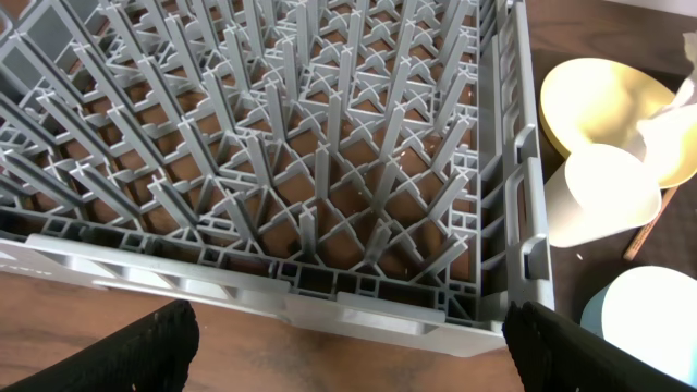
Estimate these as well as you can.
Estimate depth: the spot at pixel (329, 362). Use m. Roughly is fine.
0.28 meters.
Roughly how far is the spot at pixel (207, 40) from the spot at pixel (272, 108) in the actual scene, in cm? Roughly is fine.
16 centimeters.
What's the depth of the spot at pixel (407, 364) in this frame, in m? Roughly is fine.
0.29 meters.
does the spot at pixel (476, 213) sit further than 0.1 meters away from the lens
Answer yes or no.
Yes.
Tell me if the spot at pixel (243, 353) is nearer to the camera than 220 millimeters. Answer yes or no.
No.
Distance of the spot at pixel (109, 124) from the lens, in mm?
357 millimeters.
